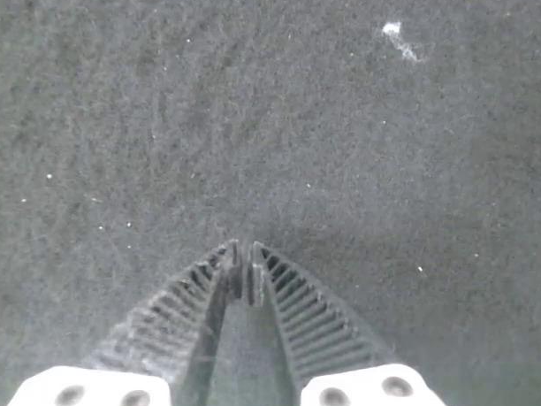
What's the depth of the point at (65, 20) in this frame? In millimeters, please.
139 millimeters
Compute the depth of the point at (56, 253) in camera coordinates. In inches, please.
5.2 inches
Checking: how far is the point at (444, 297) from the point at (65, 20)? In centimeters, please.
15.8 centimeters
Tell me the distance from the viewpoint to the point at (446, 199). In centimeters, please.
13.3 centimeters
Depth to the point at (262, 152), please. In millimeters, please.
133 millimeters
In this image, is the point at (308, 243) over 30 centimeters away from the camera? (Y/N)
N
